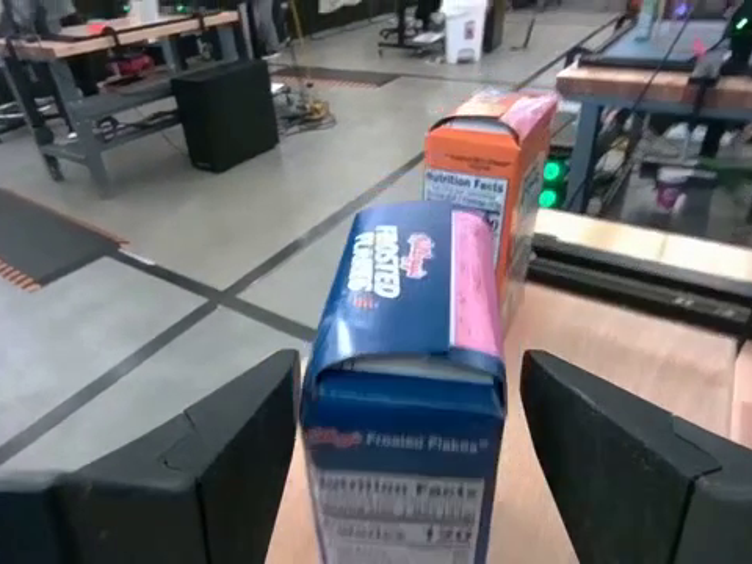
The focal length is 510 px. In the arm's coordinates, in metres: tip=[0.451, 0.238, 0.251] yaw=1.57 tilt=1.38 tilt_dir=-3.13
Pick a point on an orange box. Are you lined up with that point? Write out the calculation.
Orange box: pixel (488, 141)
Spot straight below the gripper: (418, 374)
Error right in the image ≈ 0.038 m
Error up in the image ≈ 0.116 m
Image right, in the arm's axes = (cos(yaw), sin(yaw)) = (cos(1.57), sin(1.57)) = (0.001, 1.000)
Image up, in the arm's axes = (-sin(yaw), cos(yaw)) = (-1.000, 0.001)
Move = error right * image right + error up * image up = 0.038 * (0.001, 1.000) + 0.116 * (-1.000, 0.001) = (-0.116, 0.038) m
Goal = tip + move = (0.451, 0.238) + (-0.116, 0.038) = (0.335, 0.276) m
Length of the move = sqrt((-0.116)^2 + 0.038^2) = 0.122 m
Lined up (within 0.02 m)? 0.122 >= 0.02, so no
